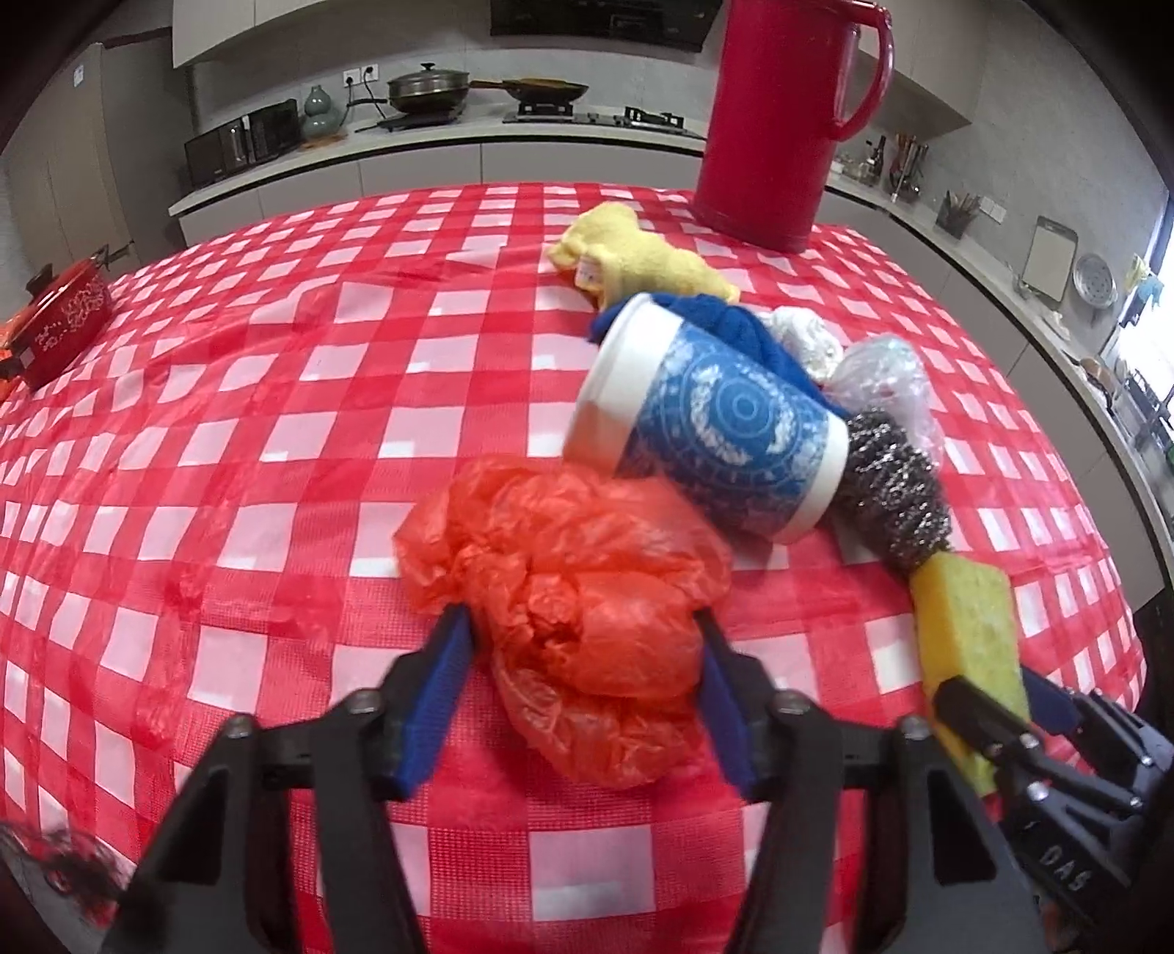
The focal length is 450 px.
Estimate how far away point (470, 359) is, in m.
0.215
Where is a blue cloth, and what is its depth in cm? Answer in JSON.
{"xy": [706, 312], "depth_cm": 17.0}
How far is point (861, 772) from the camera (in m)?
0.061
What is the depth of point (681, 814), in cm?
10.5
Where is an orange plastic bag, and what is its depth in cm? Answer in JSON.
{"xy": [580, 574], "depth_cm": 9.9}
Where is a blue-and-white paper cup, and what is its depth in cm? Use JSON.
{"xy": [670, 398], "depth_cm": 12.3}
